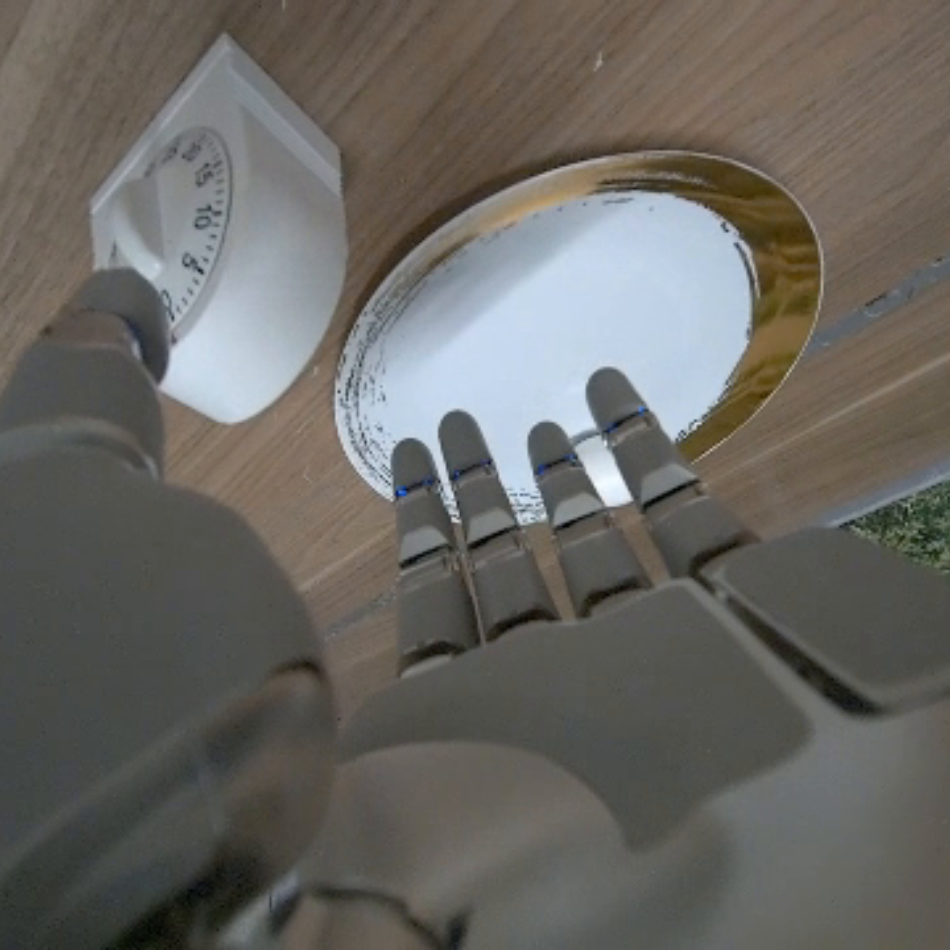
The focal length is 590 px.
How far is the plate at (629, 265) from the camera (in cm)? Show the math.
True span ~ 24.3 cm
Opposite edges: (358, 469), (795, 204)
Span in pixels = sqrt((795 - 358)**2 + (469 - 204)**2) = 511 px
Distance from the camera = focal length * true span / span in pixels = 590 * 24.3 / 511 = 28.1 cm
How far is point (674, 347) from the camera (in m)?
0.327
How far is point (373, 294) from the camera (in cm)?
26.6
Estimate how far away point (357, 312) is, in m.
0.273
